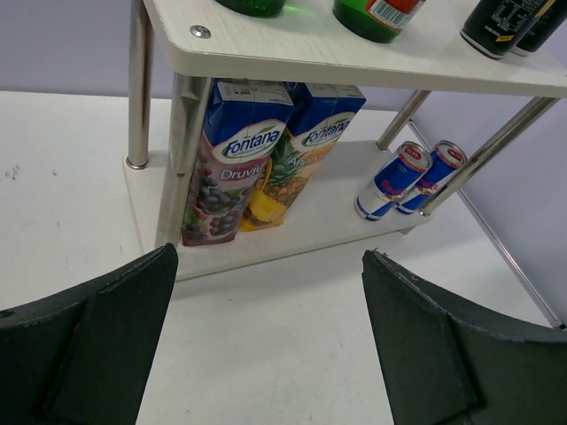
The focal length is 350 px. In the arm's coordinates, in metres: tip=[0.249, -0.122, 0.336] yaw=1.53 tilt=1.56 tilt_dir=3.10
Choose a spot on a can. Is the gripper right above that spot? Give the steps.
Can: at (410, 163)
Going straight down, the gripper lands at: (179, 398)
Gap right in the picture ≈ 0.233 m
Gap up in the picture ≈ 0.272 m
Picture right, in the arm's axes = (cos(yaw), sin(yaw)) = (cos(1.53), sin(1.53)) = (0.041, 0.999)
Picture up, in the arm's axes = (-sin(yaw), cos(yaw)) = (-0.999, 0.041)
Move = gap right × picture right + gap up × picture up = 0.233 × (0.041, 0.999) + 0.272 × (-0.999, 0.041) = (-0.262, 0.244) m
Goal = tip + move = (0.249, -0.122) + (-0.262, 0.244) = (-0.013, 0.122) m
Distance to move = √((-0.262)² + 0.244²) = 0.358 m
Lined up (within 0.02 m)? 0.358 ≥ 0.02, so no
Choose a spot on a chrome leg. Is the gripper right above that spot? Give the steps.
Chrome leg: at (140, 26)
Going straight down, the gripper lands at: (179, 398)
Gap right in the picture ≈ -0.119 m
Gap up in the picture ≈ 0.262 m
Picture right, in the arm's axes = (cos(yaw), sin(yaw)) = (cos(1.53), sin(1.53)) = (0.041, 0.999)
Picture up, in the arm's axes = (-sin(yaw), cos(yaw)) = (-0.999, 0.041)
Move = gap right × picture right + gap up × picture up = -0.119 × (0.041, 0.999) + 0.262 × (-0.999, 0.041) = (-0.267, -0.108) m
Goal = tip + move = (0.249, -0.122) + (-0.267, -0.108) = (-0.018, -0.230) m
Distance to move = √((-0.267)² + (-0.108)²) = 0.288 m
Lined up (within 0.02 m)? 0.288 ≥ 0.02, so no
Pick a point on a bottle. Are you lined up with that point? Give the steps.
Bottle: at (378, 21)
Going straight down, the gripper lands at: (179, 398)
Gap right in the picture ≈ 0.067 m
Gap up in the picture ≈ 0.198 m
Picture right, in the arm's axes = (cos(yaw), sin(yaw)) = (cos(1.53), sin(1.53)) = (0.041, 0.999)
Picture up, in the arm's axes = (-sin(yaw), cos(yaw)) = (-0.999, 0.041)
Move = gap right × picture right + gap up × picture up = 0.067 × (0.041, 0.999) + 0.198 × (-0.999, 0.041) = (-0.195, 0.075) m
Goal = tip + move = (0.249, -0.122) + (-0.195, 0.075) = (0.054, -0.047) m
Distance to move = √((-0.195)² + 0.075²) = 0.209 m
Lined up (within 0.02 m)? 0.209 ≥ 0.02, so no
